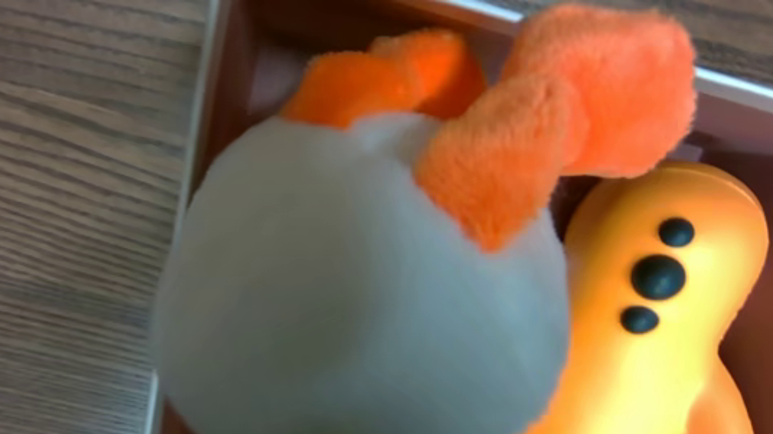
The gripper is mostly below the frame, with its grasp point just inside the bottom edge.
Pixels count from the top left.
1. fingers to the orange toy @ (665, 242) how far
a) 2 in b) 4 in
b
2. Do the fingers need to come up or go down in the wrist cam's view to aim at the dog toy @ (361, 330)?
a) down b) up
b
